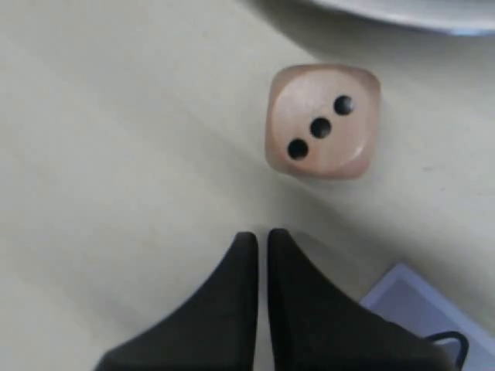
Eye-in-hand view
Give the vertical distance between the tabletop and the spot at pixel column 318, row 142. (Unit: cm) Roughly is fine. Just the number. 3
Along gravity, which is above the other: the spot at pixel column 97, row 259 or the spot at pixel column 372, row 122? spot at pixel column 372, row 122
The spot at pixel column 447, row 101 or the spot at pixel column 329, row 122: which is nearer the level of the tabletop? spot at pixel column 447, row 101
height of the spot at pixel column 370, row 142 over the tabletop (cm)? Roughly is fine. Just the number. 3
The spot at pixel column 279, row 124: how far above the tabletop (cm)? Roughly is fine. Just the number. 3
